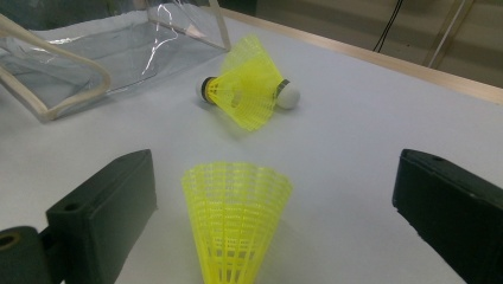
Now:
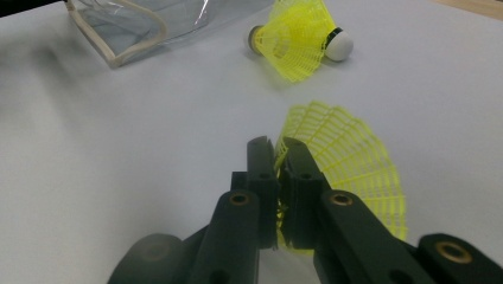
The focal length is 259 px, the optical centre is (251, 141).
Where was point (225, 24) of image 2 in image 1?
[174, 74]
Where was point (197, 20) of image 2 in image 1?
[144, 70]
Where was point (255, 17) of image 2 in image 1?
[203, 68]
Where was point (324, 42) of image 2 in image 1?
[274, 92]
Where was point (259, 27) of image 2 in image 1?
[212, 78]
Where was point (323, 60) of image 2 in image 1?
[275, 109]
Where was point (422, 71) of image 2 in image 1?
[360, 116]
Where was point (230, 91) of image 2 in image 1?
[187, 143]
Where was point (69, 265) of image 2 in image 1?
out of view
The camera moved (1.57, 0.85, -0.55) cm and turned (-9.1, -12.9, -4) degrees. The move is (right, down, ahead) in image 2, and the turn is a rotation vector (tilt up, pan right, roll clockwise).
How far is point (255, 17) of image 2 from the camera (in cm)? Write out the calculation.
Same point in image 1: (203, 68)
Lens distortion: small
Corrected for the turn = (203, 68) rotated by (9.1, 12.9, 4) degrees = (268, 21)
Disparity in x = 268 - 255 = 13 px
Pixels from centre = 268 - 251 = 17 px
Depth = (focal length * move right - pixels from centre * move ahead) / disparity = (259 * 1.57 - 17 * (-0.55)) / 13 = (406.63 - (-9.35)) / 13 = 415.98 / 13 = 32.0 cm
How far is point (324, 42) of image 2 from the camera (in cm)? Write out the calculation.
Same point in image 1: (274, 92)
Lens distortion: small
Corrected for the turn = (274, 92) rotated by (9.1, 12.9, 4) degrees = (343, 48)
Disparity in x = 343 - 324 = 19 px
Pixels from centre = 343 - 251 = 92 px
Depth = (focal length * move right - pixels from centre * move ahead) / disparity = (259 * 1.57 - 92 * (-0.55)) / 19 = (406.63 - (-50.6)) / 19 = 457.23 / 19 = 24.1 cm
